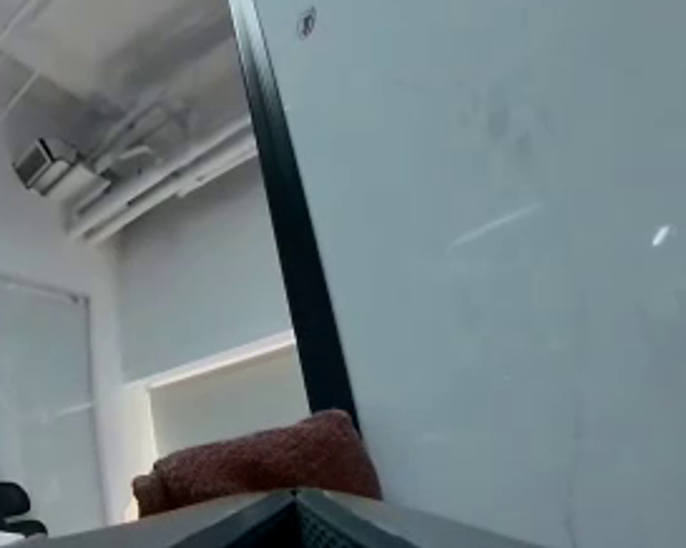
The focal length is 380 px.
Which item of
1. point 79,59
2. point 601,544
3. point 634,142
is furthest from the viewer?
point 79,59

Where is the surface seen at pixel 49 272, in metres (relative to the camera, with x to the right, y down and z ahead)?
(-1.825, -0.036, 1.971)

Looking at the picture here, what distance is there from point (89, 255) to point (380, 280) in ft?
9.22

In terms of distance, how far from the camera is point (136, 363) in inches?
89.00

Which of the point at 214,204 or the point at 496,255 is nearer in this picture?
the point at 496,255

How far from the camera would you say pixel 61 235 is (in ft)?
7.04

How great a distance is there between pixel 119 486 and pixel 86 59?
2767 mm

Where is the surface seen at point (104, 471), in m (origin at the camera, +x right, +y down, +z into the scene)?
(-1.420, 1.183, 1.840)

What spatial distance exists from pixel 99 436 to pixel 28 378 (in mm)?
567

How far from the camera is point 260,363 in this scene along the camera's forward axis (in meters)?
2.05

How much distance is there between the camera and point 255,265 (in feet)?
6.97

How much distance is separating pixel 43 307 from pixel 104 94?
1555 millimetres

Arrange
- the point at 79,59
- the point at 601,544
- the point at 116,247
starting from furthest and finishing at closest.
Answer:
the point at 116,247 > the point at 79,59 > the point at 601,544

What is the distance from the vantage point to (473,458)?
4.91 inches

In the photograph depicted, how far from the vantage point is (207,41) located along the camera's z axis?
87.47 inches

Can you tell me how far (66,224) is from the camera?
87.05 inches

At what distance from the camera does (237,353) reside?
204.4cm

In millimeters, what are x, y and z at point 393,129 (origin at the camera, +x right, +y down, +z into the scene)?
(24, -66, 170)

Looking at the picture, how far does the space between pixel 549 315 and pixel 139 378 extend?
2.62 meters

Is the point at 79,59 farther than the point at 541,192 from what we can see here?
Yes

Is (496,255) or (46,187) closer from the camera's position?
(496,255)

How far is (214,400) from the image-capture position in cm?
208.2

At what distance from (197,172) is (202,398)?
134.6 centimetres
